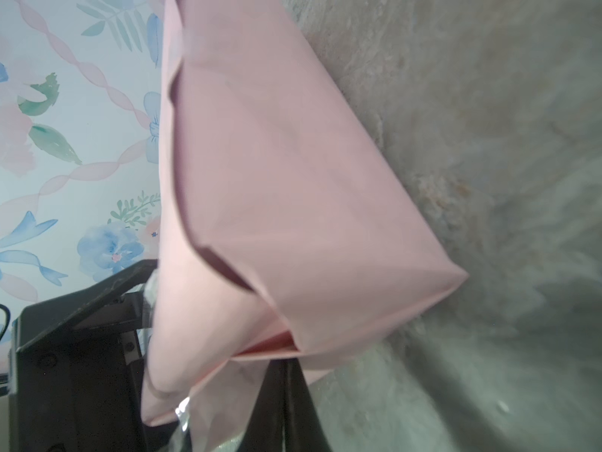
Pixel (89,302) and pixel (6,25): which of them is farther from the lens?
=> That's pixel (6,25).
whether pixel (462,368) is farther from the viewer than pixel (77,376)
Yes or no?
=> No.
Depth reading at pixel (453,135)?
=> Pixel (453,135) sits about 0.090 meters away.
How far is pixel (47,173) away from pixel (6,25)?
=> That's roughly 0.235 meters.
Please give distance of pixel (499,415) from pixel (89,302).
=> Looks like 0.157 meters.
Tell me the distance between the camera and pixel (499,415).
=> I'd say 0.074 meters.
I want to know how far pixel (47,173) is from the camera.
=> About 0.473 meters from the camera.
